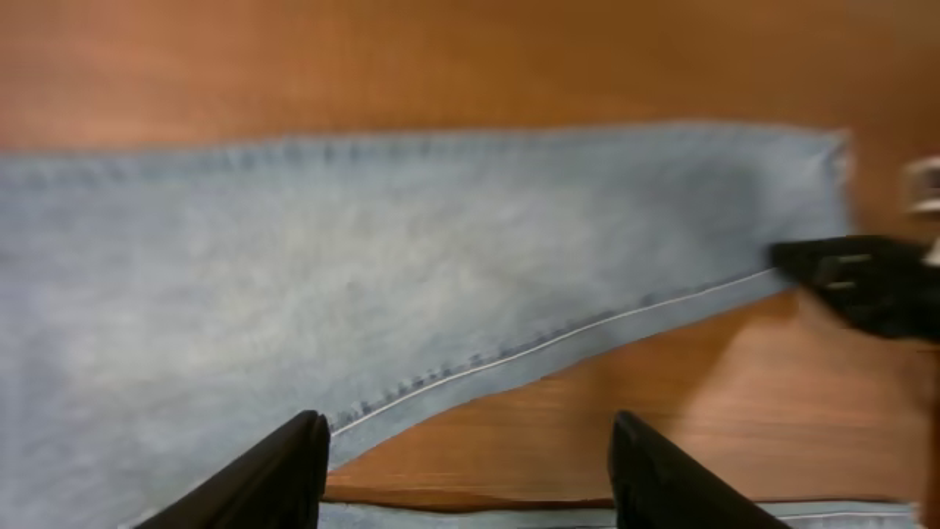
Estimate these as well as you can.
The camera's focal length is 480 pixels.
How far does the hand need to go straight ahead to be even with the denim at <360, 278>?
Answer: About 20.4 centimeters along the axis.
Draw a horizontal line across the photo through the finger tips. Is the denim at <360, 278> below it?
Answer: No.
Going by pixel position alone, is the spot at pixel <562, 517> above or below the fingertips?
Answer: In the camera image, the spot at pixel <562, 517> is below the fingertips.
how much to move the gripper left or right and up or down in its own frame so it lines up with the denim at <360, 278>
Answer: It's 7.2 centimeters left and 7.2 centimeters down.
